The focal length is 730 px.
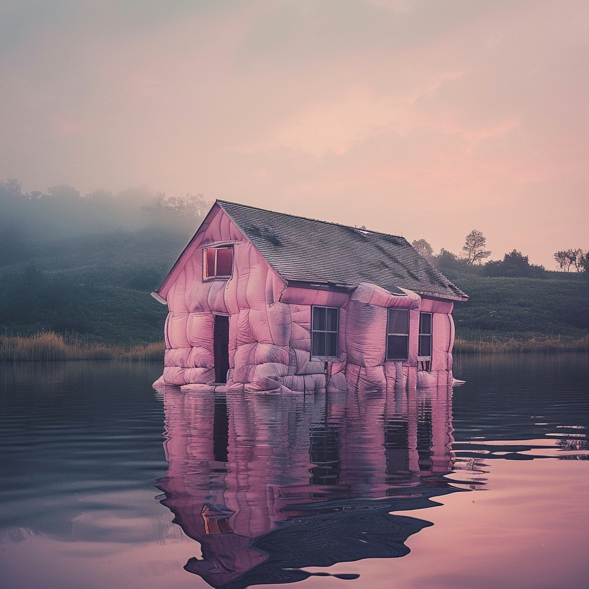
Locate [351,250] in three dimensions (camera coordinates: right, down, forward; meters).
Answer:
(1.82, -1.41, 23.44)

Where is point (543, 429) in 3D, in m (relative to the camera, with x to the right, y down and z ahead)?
(3.76, 2.03, 10.97)

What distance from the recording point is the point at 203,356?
68.3ft

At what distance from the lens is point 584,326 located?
71020mm

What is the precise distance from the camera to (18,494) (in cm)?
624

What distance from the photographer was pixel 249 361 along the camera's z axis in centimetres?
1908

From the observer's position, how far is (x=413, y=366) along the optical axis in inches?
878

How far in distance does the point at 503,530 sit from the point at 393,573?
122cm

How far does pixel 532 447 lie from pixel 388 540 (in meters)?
4.99

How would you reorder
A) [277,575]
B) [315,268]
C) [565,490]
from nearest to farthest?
[277,575], [565,490], [315,268]

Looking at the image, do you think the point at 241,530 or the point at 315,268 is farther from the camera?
the point at 315,268

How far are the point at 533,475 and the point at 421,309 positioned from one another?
55.3 feet

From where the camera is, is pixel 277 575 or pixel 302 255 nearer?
pixel 277 575

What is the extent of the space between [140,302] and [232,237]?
4809 centimetres

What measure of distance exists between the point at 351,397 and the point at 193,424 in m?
7.57

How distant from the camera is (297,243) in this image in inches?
848

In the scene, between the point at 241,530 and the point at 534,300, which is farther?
the point at 534,300

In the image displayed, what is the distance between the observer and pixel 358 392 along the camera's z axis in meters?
20.2

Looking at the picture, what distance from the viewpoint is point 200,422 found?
463 inches

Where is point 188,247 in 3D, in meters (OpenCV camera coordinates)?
(-3.14, -1.38, 21.56)

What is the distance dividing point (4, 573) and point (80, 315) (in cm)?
5723

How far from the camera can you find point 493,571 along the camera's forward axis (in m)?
4.00

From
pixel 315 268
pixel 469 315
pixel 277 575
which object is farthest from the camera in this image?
pixel 469 315
